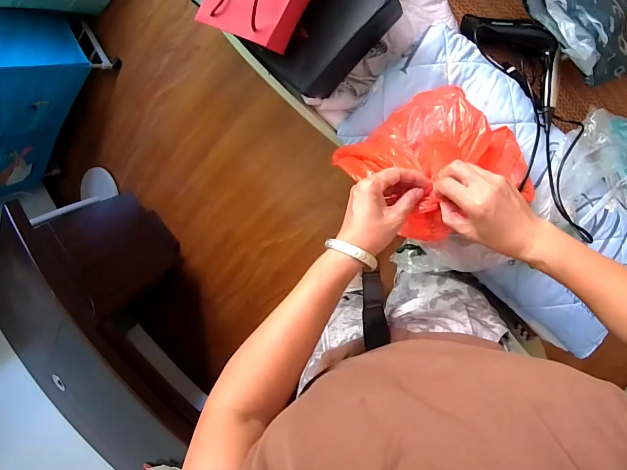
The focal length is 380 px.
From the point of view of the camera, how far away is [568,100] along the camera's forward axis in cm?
61.8

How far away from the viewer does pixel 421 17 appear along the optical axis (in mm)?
623

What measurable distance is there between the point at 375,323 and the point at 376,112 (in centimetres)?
36.6

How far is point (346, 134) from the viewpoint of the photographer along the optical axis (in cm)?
66.9

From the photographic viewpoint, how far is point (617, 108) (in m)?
0.57

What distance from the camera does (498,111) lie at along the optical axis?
55.2cm

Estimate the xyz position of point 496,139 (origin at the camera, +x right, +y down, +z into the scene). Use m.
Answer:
(0.279, -0.151, 0.519)

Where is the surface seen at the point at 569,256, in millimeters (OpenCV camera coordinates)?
(263, 24, 324)

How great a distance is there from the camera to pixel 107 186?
1.62 meters

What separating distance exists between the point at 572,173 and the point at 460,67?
274 mm

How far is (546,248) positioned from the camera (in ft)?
1.11

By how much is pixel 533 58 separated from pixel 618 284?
0.53m

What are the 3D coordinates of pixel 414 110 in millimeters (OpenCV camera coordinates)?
(149, -192, 536)

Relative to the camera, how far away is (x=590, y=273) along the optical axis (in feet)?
1.02

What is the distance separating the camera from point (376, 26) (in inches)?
21.04
